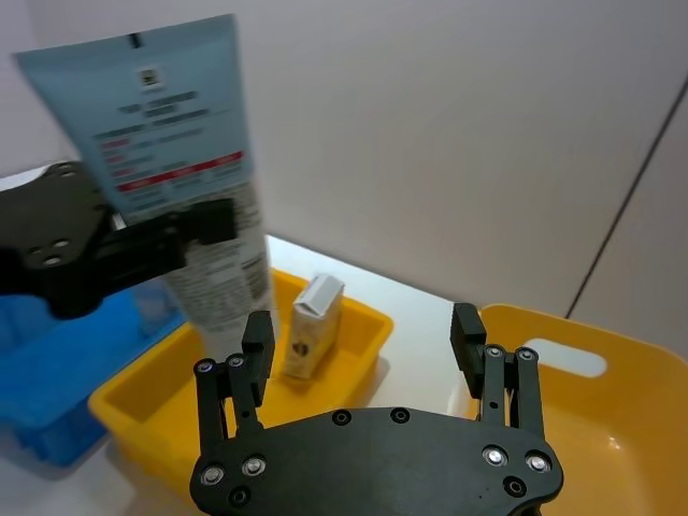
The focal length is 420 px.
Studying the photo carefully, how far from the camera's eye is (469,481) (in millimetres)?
100

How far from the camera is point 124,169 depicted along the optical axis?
0.153 m

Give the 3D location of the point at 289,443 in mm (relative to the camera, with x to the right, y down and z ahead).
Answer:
(-15, 49, 110)

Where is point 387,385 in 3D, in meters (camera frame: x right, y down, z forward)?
(0.047, 0.145, 0.478)

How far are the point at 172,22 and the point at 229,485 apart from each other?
2.144ft

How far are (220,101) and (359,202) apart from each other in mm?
458

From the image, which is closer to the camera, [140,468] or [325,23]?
[140,468]

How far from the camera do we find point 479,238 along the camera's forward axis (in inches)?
22.22

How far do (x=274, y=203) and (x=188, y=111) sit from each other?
52.1 centimetres

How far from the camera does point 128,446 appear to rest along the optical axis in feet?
1.073

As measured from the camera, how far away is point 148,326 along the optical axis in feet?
1.524

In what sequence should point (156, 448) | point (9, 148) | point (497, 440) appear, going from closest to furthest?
point (497, 440) → point (156, 448) → point (9, 148)

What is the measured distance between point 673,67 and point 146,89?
1.561 feet

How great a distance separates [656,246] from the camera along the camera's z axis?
0.483 meters

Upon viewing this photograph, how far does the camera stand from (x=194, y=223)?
0.172 m

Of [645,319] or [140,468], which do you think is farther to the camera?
[645,319]

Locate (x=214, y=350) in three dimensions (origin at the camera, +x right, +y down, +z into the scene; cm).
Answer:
(-7.3, 5.2, 23.5)

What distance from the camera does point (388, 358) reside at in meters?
0.512

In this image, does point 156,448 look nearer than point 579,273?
Yes

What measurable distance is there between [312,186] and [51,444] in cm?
43.0

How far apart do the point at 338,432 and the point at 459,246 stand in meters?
0.500

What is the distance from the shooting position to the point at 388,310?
1.901 feet

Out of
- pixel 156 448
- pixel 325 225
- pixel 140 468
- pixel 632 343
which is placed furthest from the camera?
pixel 325 225
